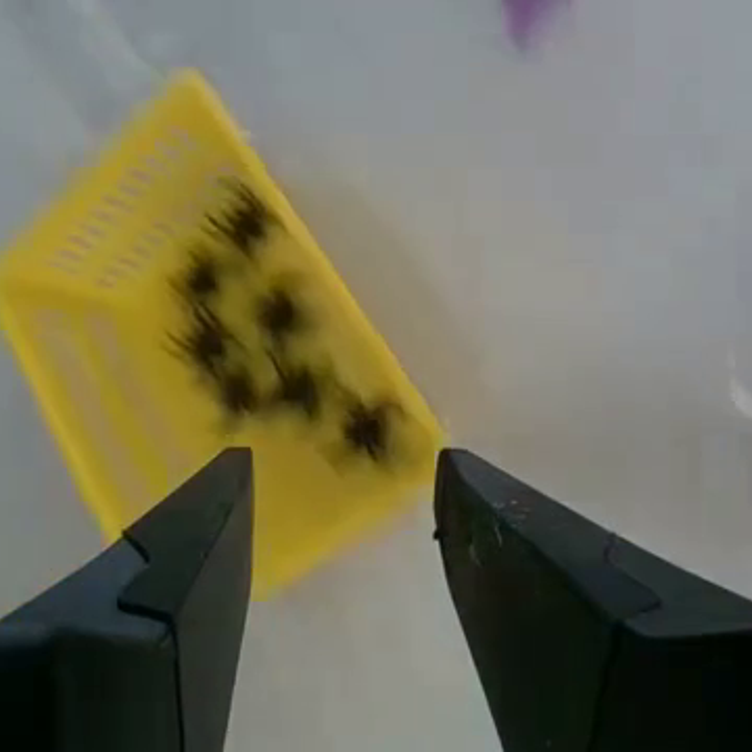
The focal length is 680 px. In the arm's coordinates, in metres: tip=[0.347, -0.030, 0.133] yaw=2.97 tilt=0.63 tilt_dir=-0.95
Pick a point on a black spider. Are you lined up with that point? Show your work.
Black spider: pixel (368, 416)
Where the gripper would land if lowered vertically: (511, 452)
Gap right in the image ≈ -0.047 m
Gap up in the image ≈ 0.012 m
Image right, in the arm's axes = (cos(yaw), sin(yaw)) = (cos(2.97), sin(2.97)) = (-0.985, 0.171)
Image up, in the arm's axes = (-sin(yaw), cos(yaw)) = (-0.171, -0.985)
Move = gap right * image right + gap up * image up = -0.047 * (-0.985, 0.171) + 0.012 * (-0.171, -0.985) = (0.044, -0.020) m
Target = tip + move = (0.347, -0.030) + (0.044, -0.020) = (0.391, -0.050) m
Length of the move = sqrt(0.044^2 + (-0.020)^2) = 0.048 m
Lined up (within 0.02 m)? 0.048 >= 0.02, so no
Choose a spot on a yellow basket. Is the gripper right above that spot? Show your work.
Yellow basket: pixel (95, 291)
Where the gripper would land if lowered vertically: (511, 452)
Gap right in the image ≈ -0.158 m
Gap up in the image ≈ 0.063 m
Image right, in the arm's axes = (cos(yaw), sin(yaw)) = (cos(2.97), sin(2.97)) = (-0.985, 0.171)
Image up, in the arm's axes = (-sin(yaw), cos(yaw)) = (-0.171, -0.985)
Move = gap right * image right + gap up * image up = -0.158 * (-0.985, 0.171) + 0.063 * (-0.171, -0.985) = (0.145, -0.089) m
Target = tip + move = (0.347, -0.030) + (0.145, -0.089) = (0.492, -0.119) m
Length of the move = sqrt(0.145^2 + (-0.089)^2) = 0.170 m
Lined up (within 0.02 m)? 0.170 >= 0.02, so no
